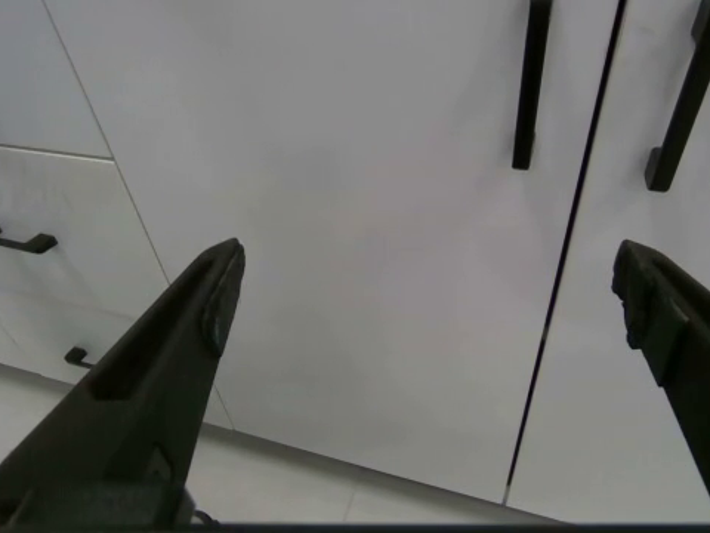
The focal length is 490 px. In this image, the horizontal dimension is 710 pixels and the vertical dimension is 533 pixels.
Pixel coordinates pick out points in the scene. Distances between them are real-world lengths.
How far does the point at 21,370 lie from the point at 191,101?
0.818 m

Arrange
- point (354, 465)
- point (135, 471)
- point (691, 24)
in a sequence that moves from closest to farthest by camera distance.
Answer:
point (135, 471) → point (691, 24) → point (354, 465)

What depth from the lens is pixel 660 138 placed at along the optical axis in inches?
10.82

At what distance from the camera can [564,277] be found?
359 mm

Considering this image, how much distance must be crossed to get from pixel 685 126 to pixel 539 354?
0.776 ft

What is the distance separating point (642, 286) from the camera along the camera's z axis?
104mm

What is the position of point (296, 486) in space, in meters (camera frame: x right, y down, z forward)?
(-0.087, 0.336, 0.739)

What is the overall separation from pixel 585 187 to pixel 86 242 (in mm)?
509

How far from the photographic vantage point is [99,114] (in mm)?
424

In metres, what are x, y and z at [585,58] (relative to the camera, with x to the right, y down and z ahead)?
(0.132, -0.119, 0.263)

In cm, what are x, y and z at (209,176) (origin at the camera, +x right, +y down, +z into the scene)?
(-12.4, -7.6, 42.4)

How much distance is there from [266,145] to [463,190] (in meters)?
0.156

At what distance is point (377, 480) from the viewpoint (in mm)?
727

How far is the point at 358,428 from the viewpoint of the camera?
601 millimetres

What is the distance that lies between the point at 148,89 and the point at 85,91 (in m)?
0.066

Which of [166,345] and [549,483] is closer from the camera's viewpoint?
[166,345]

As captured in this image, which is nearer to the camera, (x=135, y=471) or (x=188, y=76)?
(x=135, y=471)

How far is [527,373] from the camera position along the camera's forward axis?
17.21 inches

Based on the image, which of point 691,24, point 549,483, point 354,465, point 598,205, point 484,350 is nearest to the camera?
point 691,24

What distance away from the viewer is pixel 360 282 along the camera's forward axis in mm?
437

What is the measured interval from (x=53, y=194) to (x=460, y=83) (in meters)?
0.436

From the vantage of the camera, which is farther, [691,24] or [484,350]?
[484,350]

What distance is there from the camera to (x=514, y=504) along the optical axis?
592 millimetres
